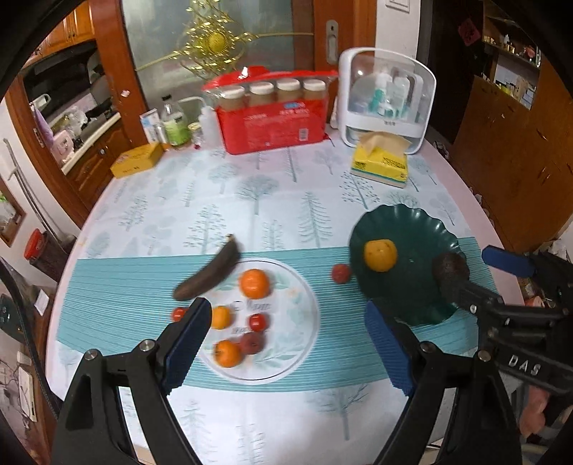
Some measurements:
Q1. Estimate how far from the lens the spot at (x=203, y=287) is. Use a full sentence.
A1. In this image, the depth of the spot at (x=203, y=287) is roughly 32.3 centimetres.

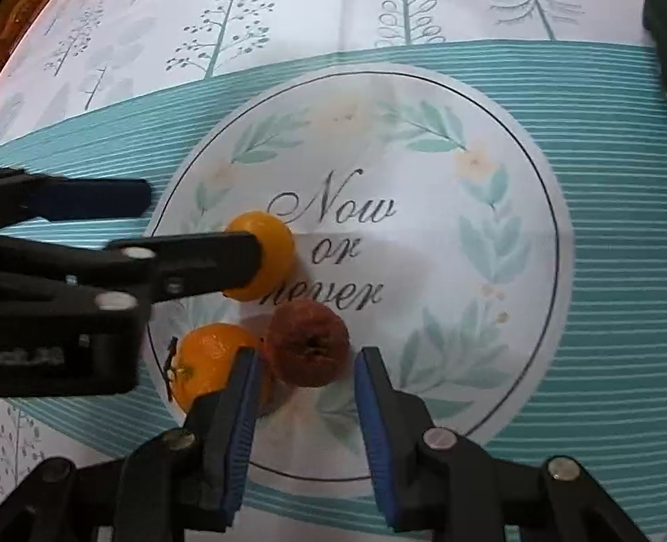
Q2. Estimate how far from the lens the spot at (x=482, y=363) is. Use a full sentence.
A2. In this image, the depth of the spot at (x=482, y=363) is roughly 14.3 centimetres.

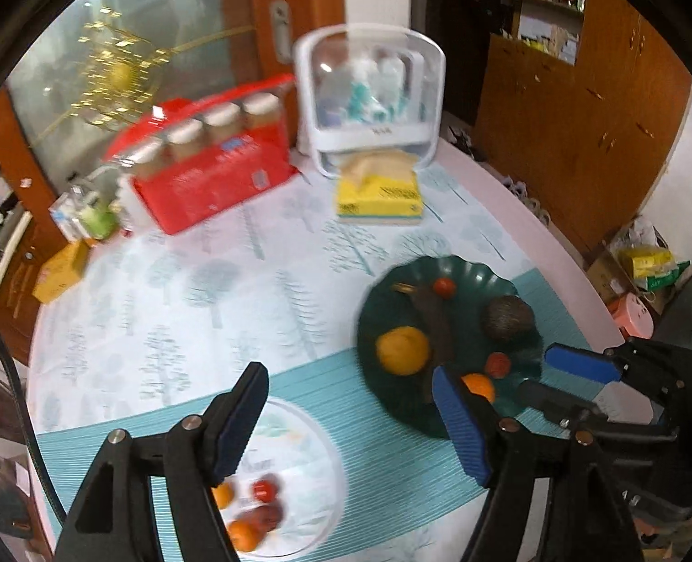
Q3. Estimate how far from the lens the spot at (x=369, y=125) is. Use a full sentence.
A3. In this image, the depth of the spot at (x=369, y=125) is roughly 43.8 centimetres.

